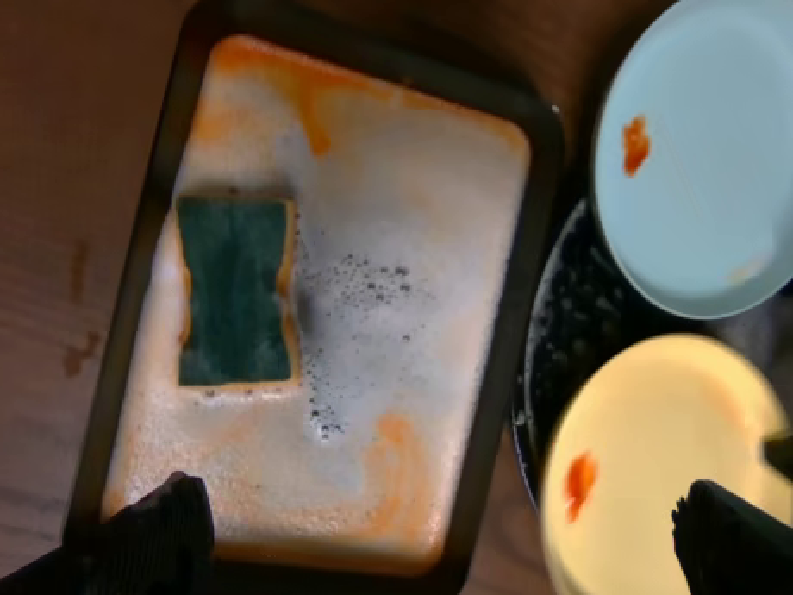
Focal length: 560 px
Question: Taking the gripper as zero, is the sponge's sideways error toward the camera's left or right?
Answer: left

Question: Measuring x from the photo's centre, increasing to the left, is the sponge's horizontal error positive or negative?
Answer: positive

